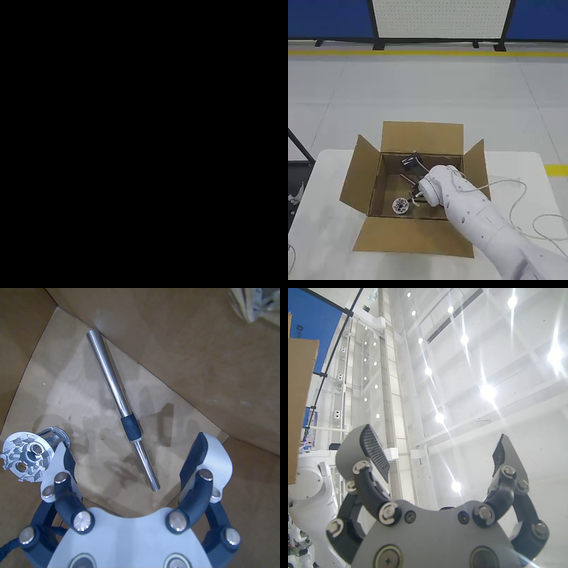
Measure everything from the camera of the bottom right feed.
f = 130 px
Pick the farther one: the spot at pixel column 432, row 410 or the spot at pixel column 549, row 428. the spot at pixel column 432, row 410
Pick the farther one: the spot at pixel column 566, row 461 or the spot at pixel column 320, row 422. the spot at pixel column 320, row 422
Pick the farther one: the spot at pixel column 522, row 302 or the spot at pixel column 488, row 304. the spot at pixel column 488, row 304
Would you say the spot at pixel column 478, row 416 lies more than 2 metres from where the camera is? yep
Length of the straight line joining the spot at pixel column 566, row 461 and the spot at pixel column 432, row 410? 4.33 metres
